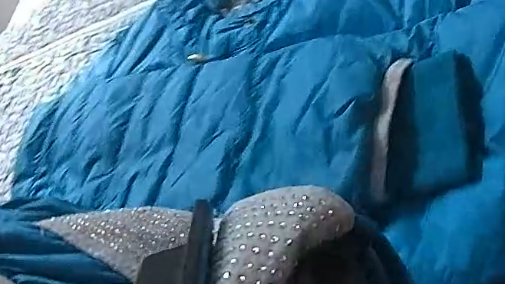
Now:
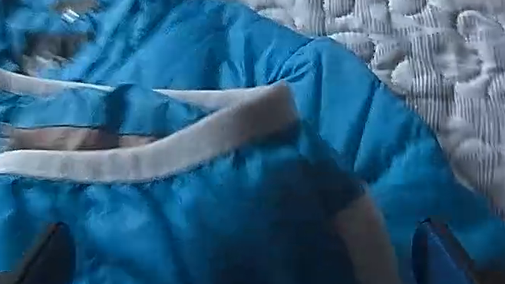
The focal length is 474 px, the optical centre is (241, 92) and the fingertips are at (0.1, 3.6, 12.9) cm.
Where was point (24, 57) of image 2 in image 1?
[221, 9]
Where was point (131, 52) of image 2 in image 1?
out of view
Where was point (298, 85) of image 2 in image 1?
out of view
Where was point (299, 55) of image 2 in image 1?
out of view
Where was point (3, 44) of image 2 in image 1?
[201, 5]
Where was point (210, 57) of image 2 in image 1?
out of view
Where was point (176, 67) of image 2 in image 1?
out of view
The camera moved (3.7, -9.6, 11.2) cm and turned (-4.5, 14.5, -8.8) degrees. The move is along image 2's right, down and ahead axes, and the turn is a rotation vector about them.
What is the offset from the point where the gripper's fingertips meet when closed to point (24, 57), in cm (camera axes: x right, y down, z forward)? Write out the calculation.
In image 1: (221, 9)
Lens distortion: significant, but it mostly cancels in the depth
Corrected for the turn = (221, 9) rotated by (4.5, -14.5, 8.8) degrees = (113, -46)
Disparity in y = -46 − 57 = -103 px
Pixels from centre = -46 − 92 = -138 px
Depth = (focal length × move down − pixels from centre × move ahead) ÷ disparity = (474 × (-9.6) − (-138) × 11.2) ÷ (-103) = (-4550.4 − (-1545.6)) ÷ (-103) = -3004.8 ÷ (-103) = 29.2 cm
Right of the camera ≈ -14.5 cm
Down from the camera ≈ -2.3 cm
From the fingertips = (right, down, depth) − fingertips = (-14.5, -2.3, 29.2) − (0.1, 3.6, 12.9) = (-14.6, -5.9, 16.3) cm
Would closing now pinch that exact spot? no
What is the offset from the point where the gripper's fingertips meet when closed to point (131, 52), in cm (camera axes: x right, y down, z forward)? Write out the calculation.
In image 1: out of view, so can't triangulate
Estimated depth ≈ 23.9 cm
Right of the camera ≈ -5.7 cm
Down from the camera ≈ -2.0 cm
From the fingertips = (right, down, depth) − fingertips = (-5.7, -2.0, 23.9) − (0.1, 3.6, 12.9) = (-5.8, -5.6, 11.0) cm
Would closing now pinch that exact spot? no
